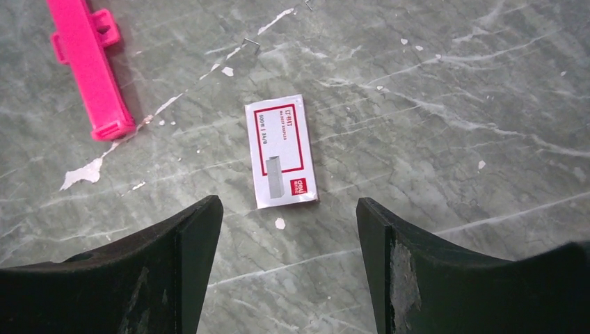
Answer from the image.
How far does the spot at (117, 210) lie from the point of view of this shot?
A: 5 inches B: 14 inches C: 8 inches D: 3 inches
C

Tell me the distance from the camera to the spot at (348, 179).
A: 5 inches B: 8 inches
B

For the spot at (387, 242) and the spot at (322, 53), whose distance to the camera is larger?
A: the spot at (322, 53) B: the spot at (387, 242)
A

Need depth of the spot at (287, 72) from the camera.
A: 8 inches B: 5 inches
A

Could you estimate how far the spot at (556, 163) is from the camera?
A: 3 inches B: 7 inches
B

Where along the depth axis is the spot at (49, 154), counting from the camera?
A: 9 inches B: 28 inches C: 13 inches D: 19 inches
A

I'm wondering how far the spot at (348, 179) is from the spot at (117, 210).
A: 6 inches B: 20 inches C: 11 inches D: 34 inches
A

